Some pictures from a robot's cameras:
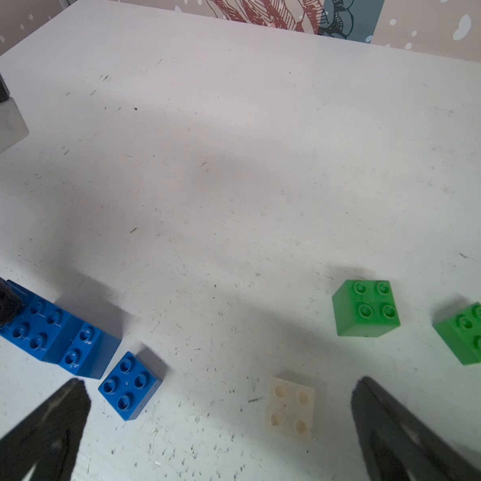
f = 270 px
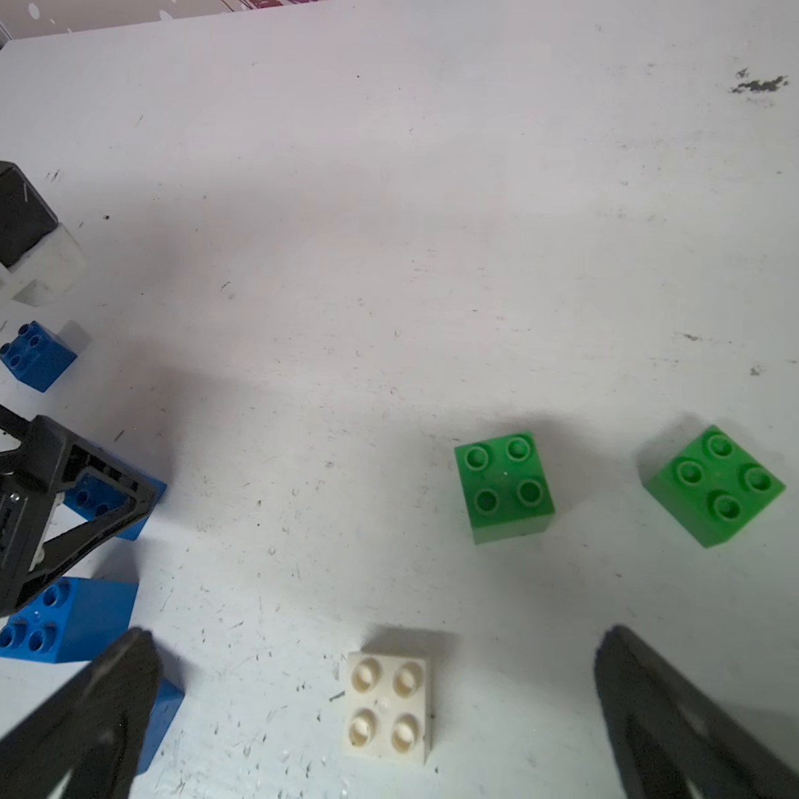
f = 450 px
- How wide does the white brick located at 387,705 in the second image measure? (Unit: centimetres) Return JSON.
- {"result_cm": 3.2}
